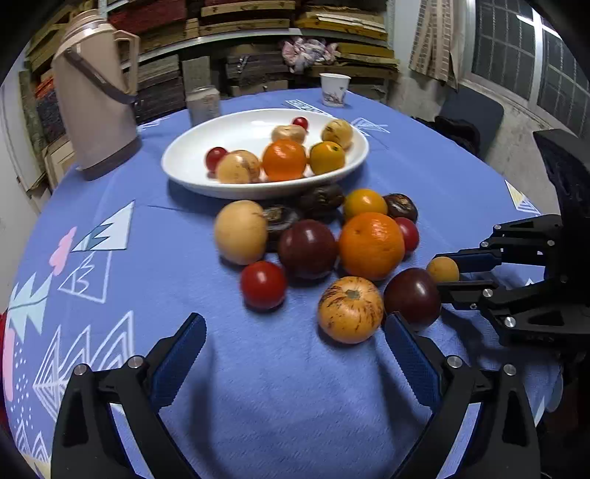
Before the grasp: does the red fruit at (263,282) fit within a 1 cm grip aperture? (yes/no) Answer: No
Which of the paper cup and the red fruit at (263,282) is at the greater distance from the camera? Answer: The paper cup
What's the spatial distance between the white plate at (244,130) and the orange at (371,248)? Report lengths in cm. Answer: 30.0 cm
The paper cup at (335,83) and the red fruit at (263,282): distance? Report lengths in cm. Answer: 51.1 cm
